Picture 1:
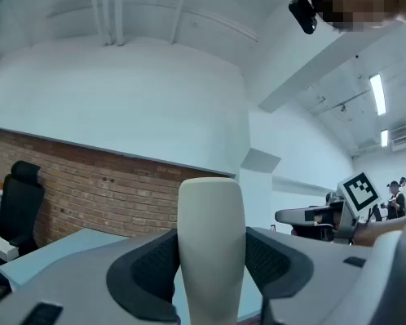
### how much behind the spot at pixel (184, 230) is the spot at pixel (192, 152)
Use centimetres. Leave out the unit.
94.1

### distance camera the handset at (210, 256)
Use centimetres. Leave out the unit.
8.9

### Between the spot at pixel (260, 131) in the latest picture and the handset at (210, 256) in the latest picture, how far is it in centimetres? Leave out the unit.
117.2

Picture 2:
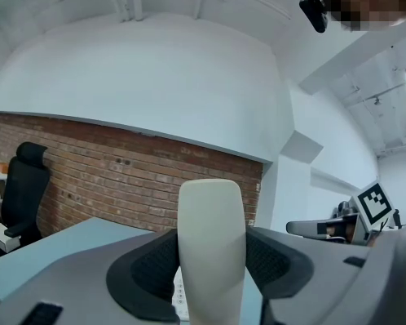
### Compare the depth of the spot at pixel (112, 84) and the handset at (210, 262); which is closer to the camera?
handset at (210, 262)

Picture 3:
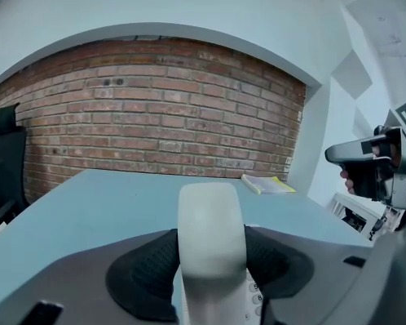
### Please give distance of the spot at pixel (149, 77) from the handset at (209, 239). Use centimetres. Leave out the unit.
65.9

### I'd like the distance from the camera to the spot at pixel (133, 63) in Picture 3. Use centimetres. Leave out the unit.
45.3

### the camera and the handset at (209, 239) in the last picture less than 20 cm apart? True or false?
True.

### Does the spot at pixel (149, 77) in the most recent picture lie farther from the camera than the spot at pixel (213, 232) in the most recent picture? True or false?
True.

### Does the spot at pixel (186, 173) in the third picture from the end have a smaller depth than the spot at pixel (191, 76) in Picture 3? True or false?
False.

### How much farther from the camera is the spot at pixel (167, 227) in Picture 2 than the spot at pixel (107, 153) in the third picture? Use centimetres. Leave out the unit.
24.5

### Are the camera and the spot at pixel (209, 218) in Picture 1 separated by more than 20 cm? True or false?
False.

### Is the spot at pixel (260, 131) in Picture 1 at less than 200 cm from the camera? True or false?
True.

